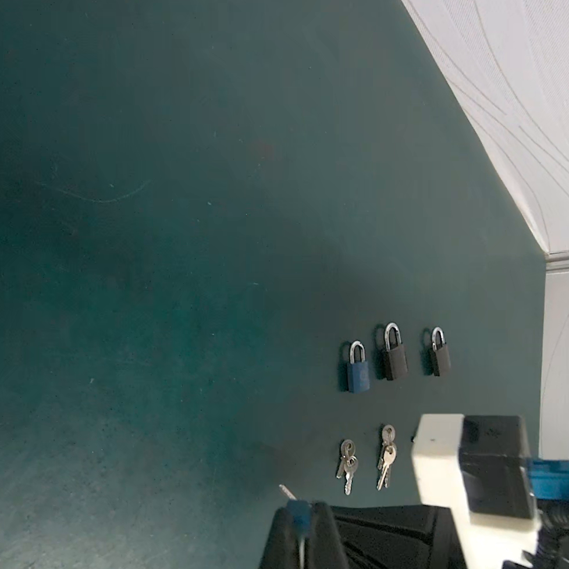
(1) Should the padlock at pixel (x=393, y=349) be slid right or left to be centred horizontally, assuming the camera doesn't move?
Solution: left
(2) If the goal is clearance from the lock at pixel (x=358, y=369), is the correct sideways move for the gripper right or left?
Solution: left
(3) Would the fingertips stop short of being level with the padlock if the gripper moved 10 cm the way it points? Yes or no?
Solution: yes
